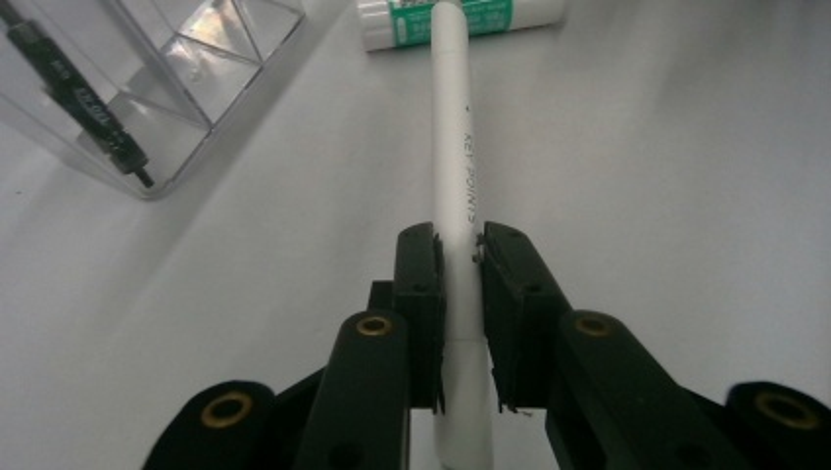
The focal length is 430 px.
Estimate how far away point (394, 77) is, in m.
0.204
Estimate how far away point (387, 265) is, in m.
0.166
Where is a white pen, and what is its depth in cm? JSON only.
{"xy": [453, 147], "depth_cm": 10.4}
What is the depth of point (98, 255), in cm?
17.3
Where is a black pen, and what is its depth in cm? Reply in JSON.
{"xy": [83, 96], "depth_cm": 14.9}
